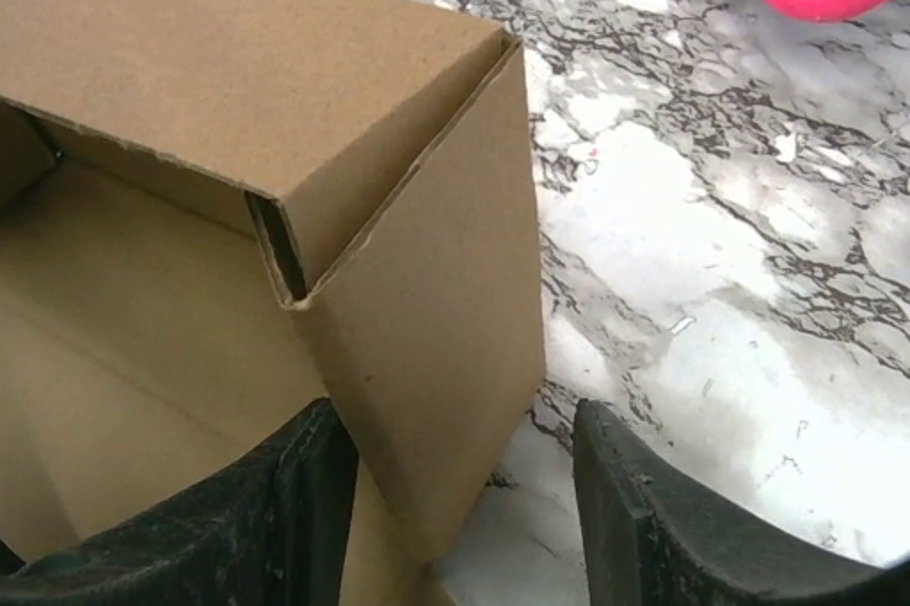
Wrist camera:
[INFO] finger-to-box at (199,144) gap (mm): 76
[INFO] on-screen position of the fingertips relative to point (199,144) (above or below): below
